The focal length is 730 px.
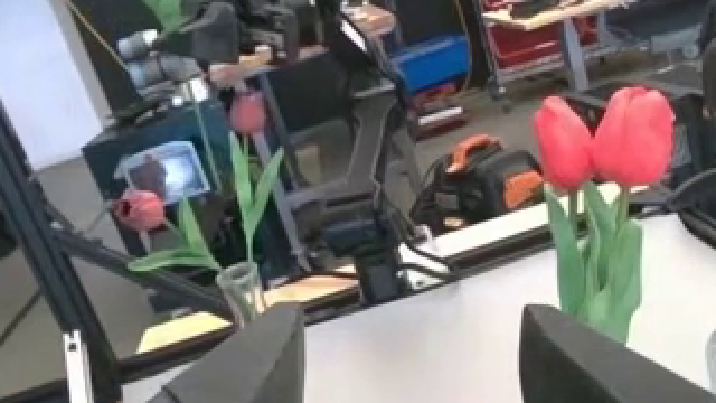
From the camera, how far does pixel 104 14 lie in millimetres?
4816

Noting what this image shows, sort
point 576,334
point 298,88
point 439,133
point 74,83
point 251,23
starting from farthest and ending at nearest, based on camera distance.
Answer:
point 74,83, point 439,133, point 298,88, point 251,23, point 576,334

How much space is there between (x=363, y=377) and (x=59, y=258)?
0.373 meters

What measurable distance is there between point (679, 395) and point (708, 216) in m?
0.852

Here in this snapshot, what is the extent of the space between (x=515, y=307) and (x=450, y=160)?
1.426 metres

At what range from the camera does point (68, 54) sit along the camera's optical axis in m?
4.842

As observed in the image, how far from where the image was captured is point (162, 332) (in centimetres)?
99.7

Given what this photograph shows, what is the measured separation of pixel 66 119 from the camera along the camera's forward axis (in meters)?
4.892

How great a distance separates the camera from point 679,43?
3.471 meters

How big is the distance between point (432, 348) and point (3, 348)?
3.251 meters

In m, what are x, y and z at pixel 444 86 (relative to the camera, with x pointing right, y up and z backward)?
(0.535, 0.716, -4.527)

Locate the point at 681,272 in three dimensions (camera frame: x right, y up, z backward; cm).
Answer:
(33.8, -7.4, -76.0)

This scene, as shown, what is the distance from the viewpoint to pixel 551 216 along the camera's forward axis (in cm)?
36.8

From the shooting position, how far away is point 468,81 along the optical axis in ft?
14.850

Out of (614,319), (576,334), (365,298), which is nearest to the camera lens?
(576,334)

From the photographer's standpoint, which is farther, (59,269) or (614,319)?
(59,269)

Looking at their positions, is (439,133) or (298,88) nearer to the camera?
(298,88)

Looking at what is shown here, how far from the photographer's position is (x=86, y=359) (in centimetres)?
84.5

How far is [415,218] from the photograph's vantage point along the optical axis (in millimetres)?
2244

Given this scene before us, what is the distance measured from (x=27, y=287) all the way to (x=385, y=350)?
391.0 centimetres

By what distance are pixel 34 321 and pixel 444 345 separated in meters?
3.386

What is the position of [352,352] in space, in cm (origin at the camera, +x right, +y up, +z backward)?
(-0.7, -17.0, -81.4)

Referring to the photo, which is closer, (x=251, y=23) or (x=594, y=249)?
(x=594, y=249)
